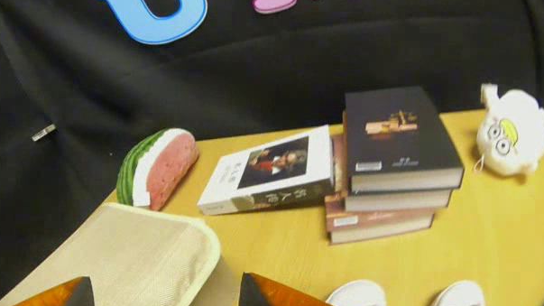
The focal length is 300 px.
For pixel x=106, y=26 versus the watermelon-slice toy at x=160, y=167, closer to the camera is the watermelon-slice toy at x=160, y=167.
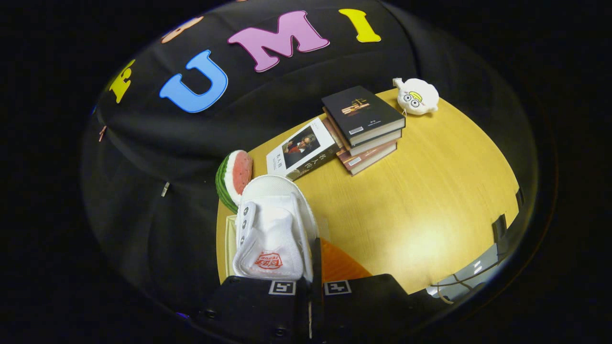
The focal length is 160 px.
For the watermelon-slice toy at x=235, y=176 versus pixel x=295, y=123, closer to the camera is the watermelon-slice toy at x=235, y=176.
